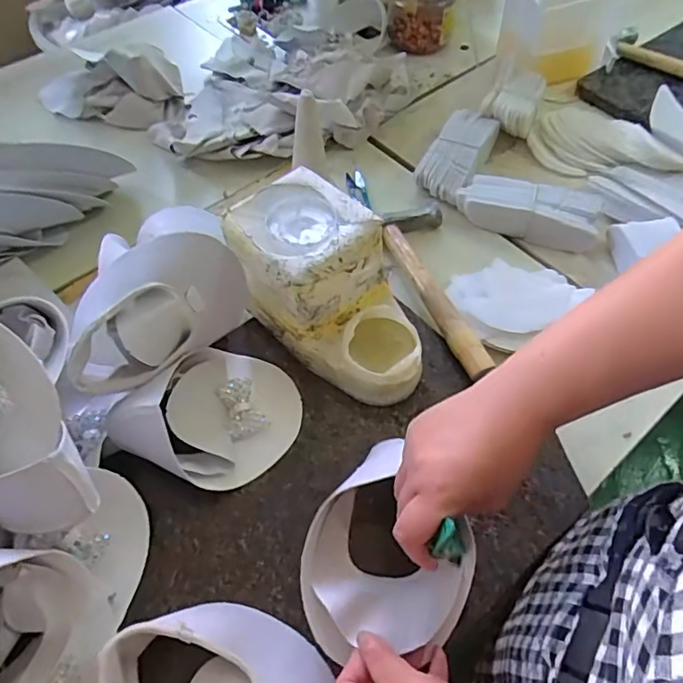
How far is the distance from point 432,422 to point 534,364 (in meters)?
0.074

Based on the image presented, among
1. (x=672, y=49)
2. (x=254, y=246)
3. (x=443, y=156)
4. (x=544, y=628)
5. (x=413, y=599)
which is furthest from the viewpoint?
(x=672, y=49)

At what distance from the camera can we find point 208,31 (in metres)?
0.908

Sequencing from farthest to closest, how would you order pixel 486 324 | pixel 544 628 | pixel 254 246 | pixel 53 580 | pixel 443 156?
pixel 443 156 → pixel 486 324 → pixel 254 246 → pixel 53 580 → pixel 544 628

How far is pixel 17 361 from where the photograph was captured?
0.367 m

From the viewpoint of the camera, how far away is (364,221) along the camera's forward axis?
0.461 m

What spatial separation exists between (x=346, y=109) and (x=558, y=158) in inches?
11.07

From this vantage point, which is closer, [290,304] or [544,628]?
[544,628]

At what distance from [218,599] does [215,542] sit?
0.141 ft

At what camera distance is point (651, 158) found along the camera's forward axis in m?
0.692

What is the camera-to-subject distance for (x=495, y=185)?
633mm

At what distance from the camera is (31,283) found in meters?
0.562

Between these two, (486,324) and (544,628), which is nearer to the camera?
(544,628)

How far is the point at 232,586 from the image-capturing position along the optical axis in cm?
42.3

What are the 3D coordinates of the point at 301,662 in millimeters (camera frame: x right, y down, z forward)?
(-29, 232, 390)

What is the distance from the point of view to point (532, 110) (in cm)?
67.6

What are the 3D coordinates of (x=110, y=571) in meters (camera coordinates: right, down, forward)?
(-0.178, 0.177, 0.415)

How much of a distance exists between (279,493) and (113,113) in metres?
0.594

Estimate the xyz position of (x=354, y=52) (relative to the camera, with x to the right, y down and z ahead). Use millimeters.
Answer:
(17, -382, 714)

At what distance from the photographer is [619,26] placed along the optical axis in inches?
31.10

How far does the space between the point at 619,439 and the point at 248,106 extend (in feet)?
2.010

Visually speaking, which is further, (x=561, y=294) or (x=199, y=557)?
(x=561, y=294)

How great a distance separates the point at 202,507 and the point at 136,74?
1.915 feet
